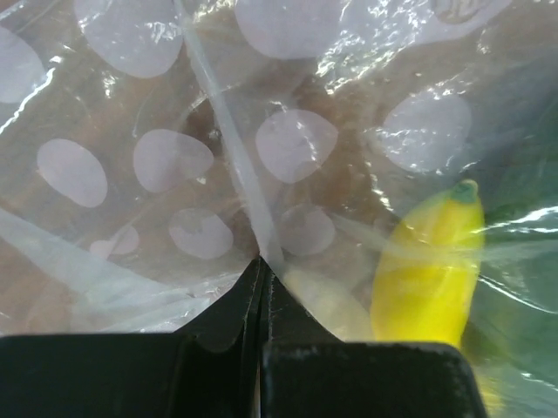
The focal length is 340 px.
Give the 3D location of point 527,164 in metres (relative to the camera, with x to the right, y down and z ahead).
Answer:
(0.071, -0.014, 0.098)

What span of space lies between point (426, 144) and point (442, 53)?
25 millimetres

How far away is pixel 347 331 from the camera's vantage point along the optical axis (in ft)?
0.521

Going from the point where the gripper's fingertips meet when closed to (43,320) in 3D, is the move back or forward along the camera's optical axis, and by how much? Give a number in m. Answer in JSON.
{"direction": "forward", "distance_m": 0.044}

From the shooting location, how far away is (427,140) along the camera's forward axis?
100mm

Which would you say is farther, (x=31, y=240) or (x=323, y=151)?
(x=31, y=240)

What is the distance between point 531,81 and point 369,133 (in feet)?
0.140

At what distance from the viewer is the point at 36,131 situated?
111 mm

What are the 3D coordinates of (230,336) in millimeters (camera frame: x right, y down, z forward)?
(-11, 27, 72)

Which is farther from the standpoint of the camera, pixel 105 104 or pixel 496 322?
pixel 496 322

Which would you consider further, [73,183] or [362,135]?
[73,183]

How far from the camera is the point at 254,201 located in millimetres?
124

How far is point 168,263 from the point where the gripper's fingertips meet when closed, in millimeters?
44

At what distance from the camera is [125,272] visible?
0.160 m

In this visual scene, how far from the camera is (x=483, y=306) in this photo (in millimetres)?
128

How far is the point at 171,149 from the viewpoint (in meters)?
0.113

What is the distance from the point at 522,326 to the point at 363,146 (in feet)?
0.320

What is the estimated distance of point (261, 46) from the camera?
0.296 feet

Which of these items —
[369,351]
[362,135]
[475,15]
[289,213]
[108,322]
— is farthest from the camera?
[108,322]

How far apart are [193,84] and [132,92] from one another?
0.019 m

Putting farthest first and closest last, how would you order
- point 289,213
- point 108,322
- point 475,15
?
point 108,322 → point 289,213 → point 475,15

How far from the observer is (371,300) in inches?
5.55

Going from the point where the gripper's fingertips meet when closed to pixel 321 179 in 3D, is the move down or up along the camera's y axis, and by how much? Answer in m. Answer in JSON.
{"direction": "up", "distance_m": 0.035}

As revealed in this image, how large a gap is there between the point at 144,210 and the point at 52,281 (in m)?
0.081

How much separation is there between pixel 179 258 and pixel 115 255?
0.031 metres

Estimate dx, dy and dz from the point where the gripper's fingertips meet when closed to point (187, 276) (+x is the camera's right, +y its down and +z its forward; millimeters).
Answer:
(-36, 5, 7)

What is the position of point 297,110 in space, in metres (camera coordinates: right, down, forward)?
(0.004, -0.030, 0.101)
